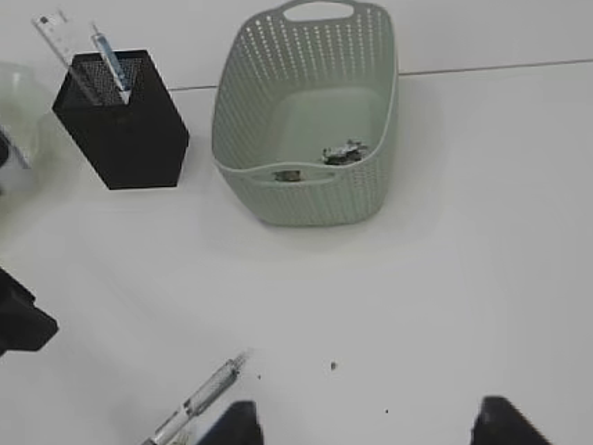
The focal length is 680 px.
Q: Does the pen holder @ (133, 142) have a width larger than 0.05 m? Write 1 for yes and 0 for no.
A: 1
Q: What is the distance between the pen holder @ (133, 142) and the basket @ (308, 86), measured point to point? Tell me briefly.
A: Somewhere around 0.193 m.
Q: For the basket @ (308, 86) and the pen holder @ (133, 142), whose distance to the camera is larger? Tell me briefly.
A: The basket is more distant.
